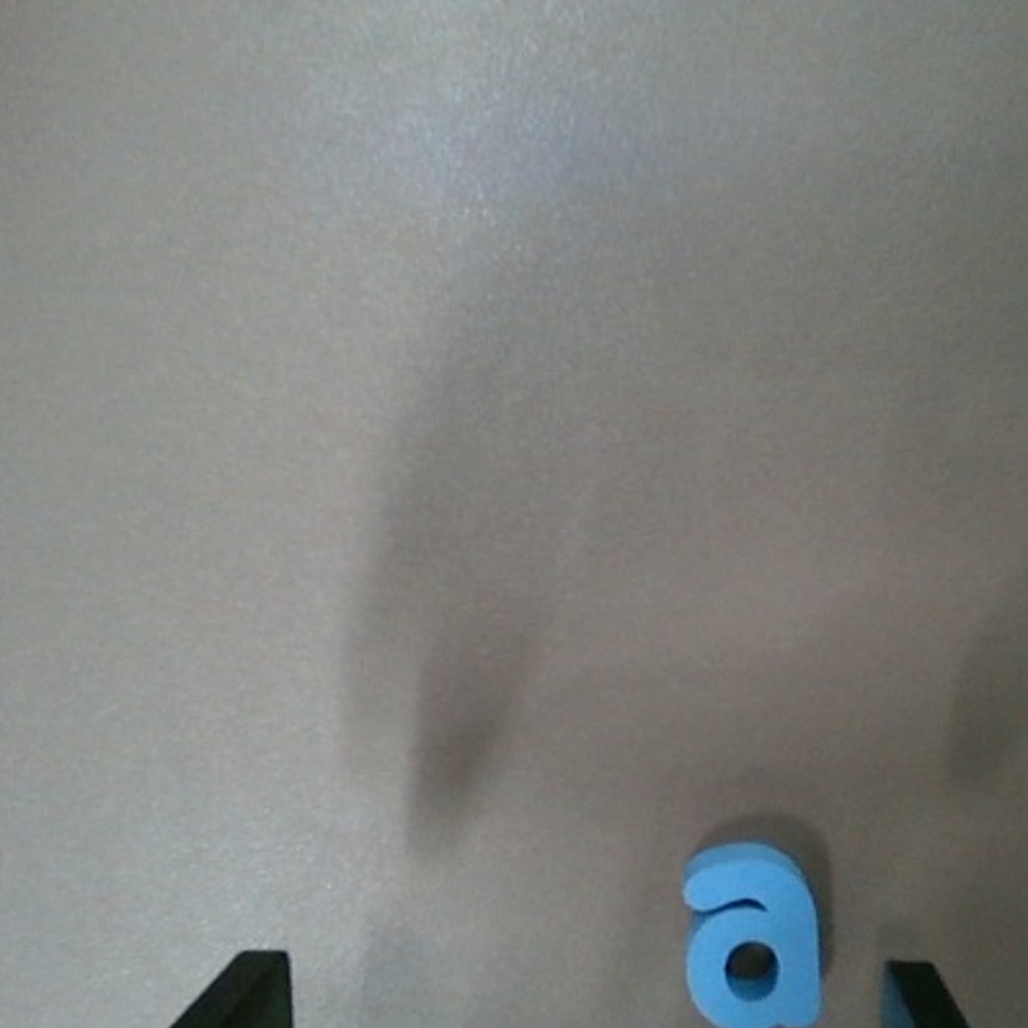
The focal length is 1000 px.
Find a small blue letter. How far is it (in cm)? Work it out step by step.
Location: (750, 897)
Edges: (692, 939), (818, 935)
Apparent span = √((818 − 692)² + (939 − 935)²) = 126 px
Real span ≈ 2.2 cm
Distance from the camera = focal length × real span ÷ apparent span = 1000 × 2.2 ÷ 126 = 17.5 cm
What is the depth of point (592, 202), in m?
0.16
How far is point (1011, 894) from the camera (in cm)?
18.1
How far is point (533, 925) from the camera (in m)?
0.18
